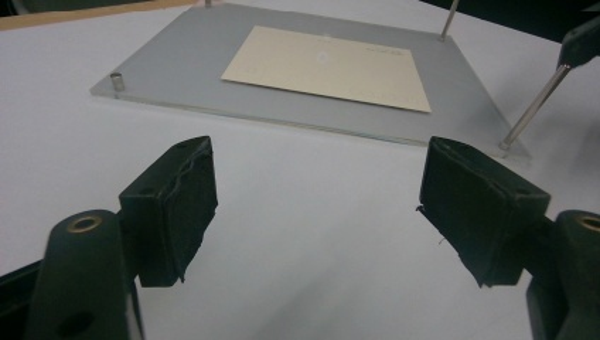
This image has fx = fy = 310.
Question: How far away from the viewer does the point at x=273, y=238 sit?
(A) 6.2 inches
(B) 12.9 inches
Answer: A

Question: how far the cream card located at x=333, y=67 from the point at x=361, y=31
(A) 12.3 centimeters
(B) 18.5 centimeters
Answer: A

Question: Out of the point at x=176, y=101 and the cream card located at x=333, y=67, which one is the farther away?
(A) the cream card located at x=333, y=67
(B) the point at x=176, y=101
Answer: A

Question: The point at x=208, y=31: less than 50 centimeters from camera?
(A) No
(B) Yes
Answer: B

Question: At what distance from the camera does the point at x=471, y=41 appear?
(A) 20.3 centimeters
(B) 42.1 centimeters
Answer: B

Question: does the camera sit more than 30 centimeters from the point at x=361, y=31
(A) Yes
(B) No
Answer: A

